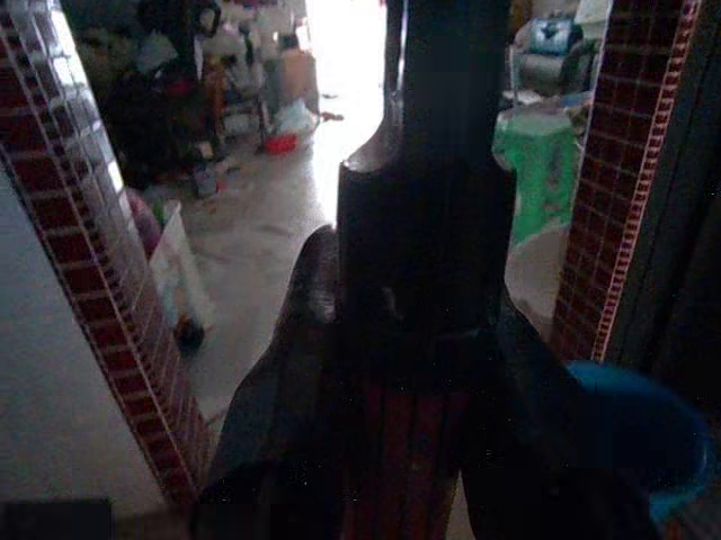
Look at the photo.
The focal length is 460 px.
- How much farther than pixel (3, 259) is pixel (192, 286) from the camera? No need to be exact. Reply in plain English.
- by 69 centimetres
- What's the 3D distance pixel (3, 259) to pixel (106, 243)? No need to be exact. Reply in plain English.
- I'd say 12 centimetres.
- How far apart are pixel (116, 395) and pixel (508, 304) in real space, point to point? No need to be exact. Reply in plain English.
- About 80 centimetres.
- If I'm looking through this camera, how far away is pixel (106, 243)? No need to be exact. Reply in plain English.
- Around 63 centimetres.
- How much distance separates the camera from pixel (508, 304)? No need to be exact. Reply in plain English.
- Roughly 8 centimetres from the viewpoint.
- depth of pixel (3, 171)
No need to be exact. Reply in plain English.
- Roughly 55 centimetres from the viewpoint.
